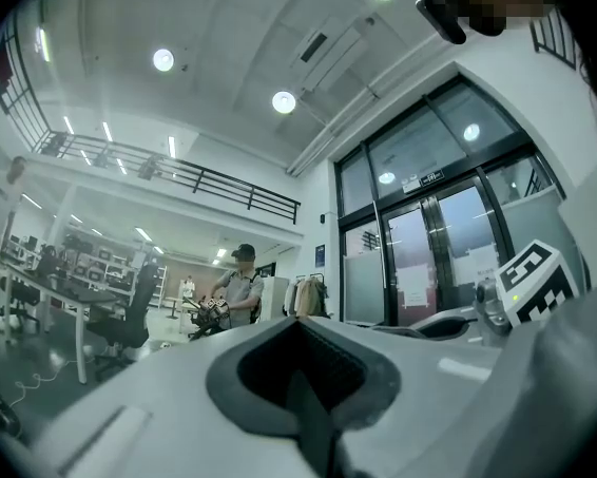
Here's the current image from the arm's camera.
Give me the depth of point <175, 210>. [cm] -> 245.6 cm
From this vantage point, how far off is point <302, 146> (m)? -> 4.494 m
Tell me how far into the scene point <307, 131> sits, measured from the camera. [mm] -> 3944 mm
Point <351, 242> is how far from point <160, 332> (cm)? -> 460.2 cm
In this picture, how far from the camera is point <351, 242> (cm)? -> 297.1 cm
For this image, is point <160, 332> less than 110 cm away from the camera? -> No
